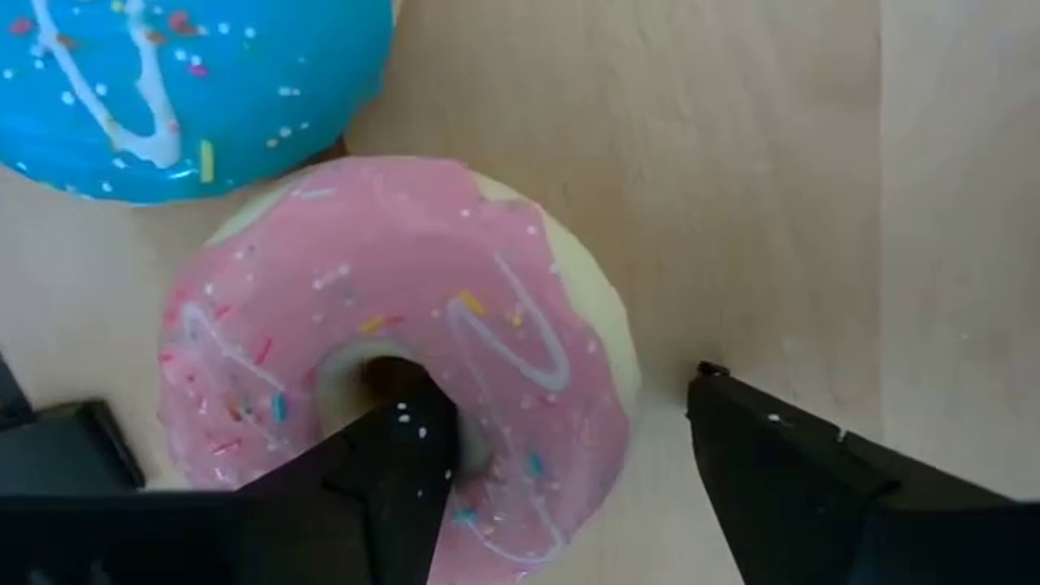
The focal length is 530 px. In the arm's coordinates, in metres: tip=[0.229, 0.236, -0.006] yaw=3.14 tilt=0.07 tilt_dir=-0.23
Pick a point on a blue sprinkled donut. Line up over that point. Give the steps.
Blue sprinkled donut: at (179, 82)
Going straight down, the gripper lands at: (572, 385)
Gap right in the picture ~ -0.053 m
Gap up in the picture ~ 0.058 m
Picture right, in the arm's axes = (cos(yaw), sin(yaw)) = (cos(3.14), sin(3.14)) = (-1.000, 0.002)
Picture up, in the arm's axes = (-sin(yaw), cos(yaw)) = (-0.002, -1.000)
Move = gap right * picture right + gap up * picture up = -0.053 * (-1.000, 0.002) + 0.058 * (-0.002, -1.000) = (0.053, -0.058) m
Target = tip + move = (0.229, 0.236) + (0.053, -0.058) = (0.282, 0.178) m
Distance to move = sqrt(0.053**2 + (-0.058)**2) = 0.079 m
Lined up before the move (within 0.02 m)? 0.079 >= 0.02, so no
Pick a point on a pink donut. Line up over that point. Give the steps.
Pink donut: at (486, 325)
Going straight down, the gripper lands at: (572, 385)
Gap right in the picture ~ -0.014 m
Gap up in the picture ~ 0.023 m
Picture right, in the arm's axes = (cos(yaw), sin(yaw)) = (cos(3.14), sin(3.14)) = (-1.000, 0.002)
Picture up, in the arm's axes = (-sin(yaw), cos(yaw)) = (-0.002, -1.000)
Move = gap right * picture right + gap up * picture up = -0.014 * (-1.000, 0.002) + 0.023 * (-0.002, -1.000) = (0.014, -0.023) m
Target = tip + move = (0.229, 0.236) + (0.014, -0.023) = (0.243, 0.213) m
Distance to move = sqrt(0.014**2 + (-0.023)**2) = 0.027 m
Lined up before the move (within 0.02 m)? 0.027 >= 0.02, so no
